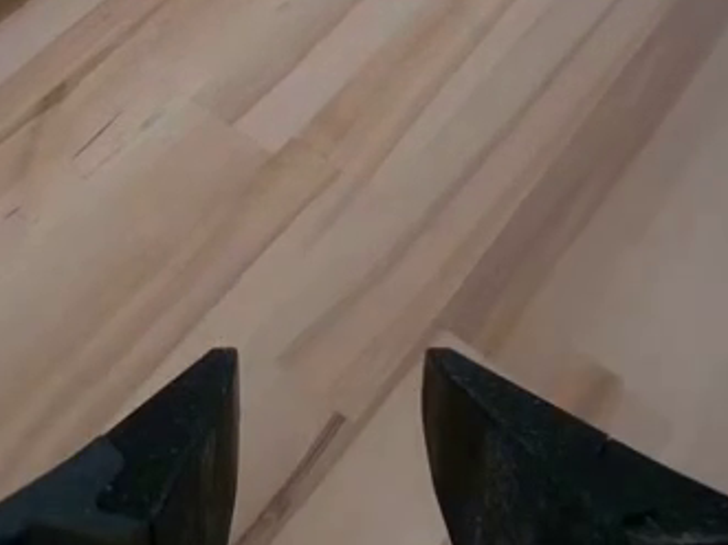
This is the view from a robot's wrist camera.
Query: Is the spot at pixel (254, 242) set back farther from the camera than the spot at pixel (612, 99)?
a) No
b) Yes
Result: a
Query: Give the depth of the spot at pixel (588, 128) relative to the camera.
a) 0.908 m
b) 0.540 m
c) 1.528 m
d) 0.321 m
Result: d
Query: depth from camera for the spot at pixel (9, 12)
a) 0.590 m
b) 0.298 m
c) 0.150 m
d) 1.170 m
Result: b
Query: How far is the spot at pixel (223, 38) from where the picture was taken?
a) 0.310 m
b) 0.068 m
c) 0.662 m
d) 0.145 m
Result: a
